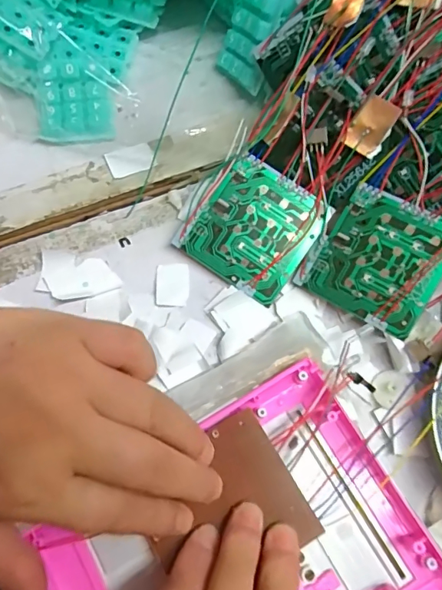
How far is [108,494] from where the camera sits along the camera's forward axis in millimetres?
182

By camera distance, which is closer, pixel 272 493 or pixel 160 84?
pixel 272 493

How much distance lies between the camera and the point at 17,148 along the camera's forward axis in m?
0.308

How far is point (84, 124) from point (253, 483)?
0.793ft

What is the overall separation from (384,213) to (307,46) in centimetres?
10.6

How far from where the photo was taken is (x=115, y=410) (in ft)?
0.595

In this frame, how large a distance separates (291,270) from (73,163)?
0.159 metres

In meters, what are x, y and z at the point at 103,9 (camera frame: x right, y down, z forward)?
(-0.081, -0.197, 0.319)

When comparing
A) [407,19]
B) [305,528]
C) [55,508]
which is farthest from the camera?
[407,19]

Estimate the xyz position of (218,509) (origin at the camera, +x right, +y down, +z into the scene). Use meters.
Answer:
(-0.001, 0.102, 0.221)

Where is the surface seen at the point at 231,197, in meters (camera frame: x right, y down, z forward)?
(0.006, -0.060, 0.288)

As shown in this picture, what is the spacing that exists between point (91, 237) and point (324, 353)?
0.165 m

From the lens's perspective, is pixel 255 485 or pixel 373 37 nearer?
pixel 255 485

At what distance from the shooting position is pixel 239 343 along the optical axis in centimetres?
27.8

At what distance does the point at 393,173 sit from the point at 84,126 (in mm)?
198

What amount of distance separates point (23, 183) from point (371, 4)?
0.760ft

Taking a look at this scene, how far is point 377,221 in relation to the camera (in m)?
0.275

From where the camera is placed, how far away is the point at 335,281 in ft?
0.920

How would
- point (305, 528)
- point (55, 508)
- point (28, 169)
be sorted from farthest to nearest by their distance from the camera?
point (28, 169) → point (305, 528) → point (55, 508)

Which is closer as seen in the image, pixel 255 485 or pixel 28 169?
pixel 255 485

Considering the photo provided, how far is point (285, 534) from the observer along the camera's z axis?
21.1cm

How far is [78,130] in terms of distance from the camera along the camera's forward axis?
0.302 metres

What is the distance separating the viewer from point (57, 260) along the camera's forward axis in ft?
0.971
